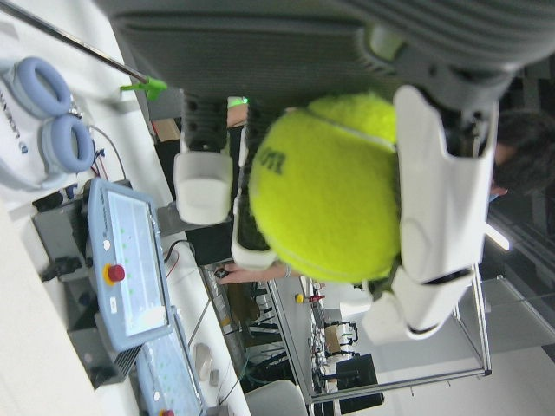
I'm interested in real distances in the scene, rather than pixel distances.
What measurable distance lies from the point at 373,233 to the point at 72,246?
667mm

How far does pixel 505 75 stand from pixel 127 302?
28.02 inches

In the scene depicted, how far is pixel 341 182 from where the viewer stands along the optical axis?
3.84 inches

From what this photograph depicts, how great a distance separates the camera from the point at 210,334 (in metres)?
1.278

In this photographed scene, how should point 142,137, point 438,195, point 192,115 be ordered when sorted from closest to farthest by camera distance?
point 438,195, point 192,115, point 142,137

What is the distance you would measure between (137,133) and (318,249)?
3.647 ft

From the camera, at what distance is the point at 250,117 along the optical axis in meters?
0.136

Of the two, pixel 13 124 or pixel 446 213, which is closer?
pixel 446 213

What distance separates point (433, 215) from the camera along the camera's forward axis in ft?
0.269

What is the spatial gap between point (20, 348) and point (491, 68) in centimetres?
56.4

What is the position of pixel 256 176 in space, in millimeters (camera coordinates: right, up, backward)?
(-6, 8, -109)

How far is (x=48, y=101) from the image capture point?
0.590 meters

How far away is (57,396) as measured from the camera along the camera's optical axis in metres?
0.523

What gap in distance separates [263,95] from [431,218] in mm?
54

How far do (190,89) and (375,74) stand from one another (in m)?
0.047

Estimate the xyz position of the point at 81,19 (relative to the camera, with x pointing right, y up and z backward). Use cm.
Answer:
(-45.9, 43.4, -92.7)

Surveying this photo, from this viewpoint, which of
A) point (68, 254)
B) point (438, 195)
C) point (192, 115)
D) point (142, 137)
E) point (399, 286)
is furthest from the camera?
point (142, 137)

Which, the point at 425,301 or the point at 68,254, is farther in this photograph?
the point at 68,254

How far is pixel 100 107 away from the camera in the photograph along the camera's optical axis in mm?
949

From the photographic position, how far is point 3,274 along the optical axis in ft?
1.546

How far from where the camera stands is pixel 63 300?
0.684m

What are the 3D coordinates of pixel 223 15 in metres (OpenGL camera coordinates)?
(-0.011, 0.038, -0.079)

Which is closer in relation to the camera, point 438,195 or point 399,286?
point 438,195
